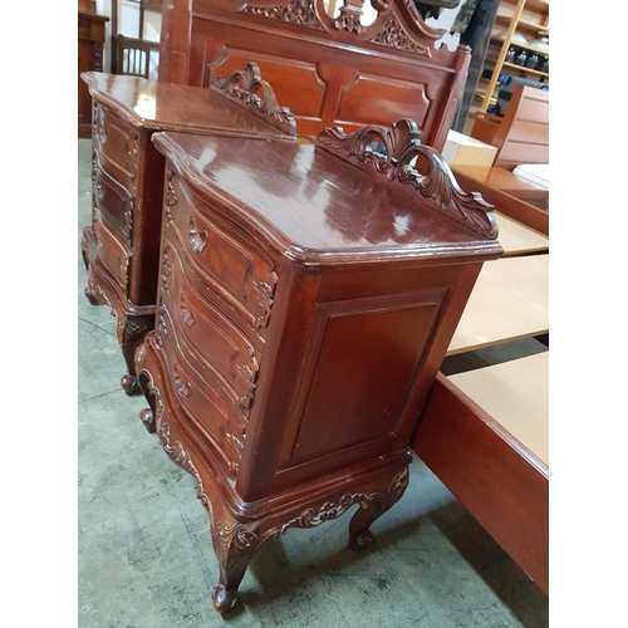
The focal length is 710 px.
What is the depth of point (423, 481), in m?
2.28
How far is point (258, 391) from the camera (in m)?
1.42
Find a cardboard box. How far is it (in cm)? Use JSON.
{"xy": [467, 151], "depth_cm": 394.7}
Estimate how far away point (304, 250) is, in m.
1.23
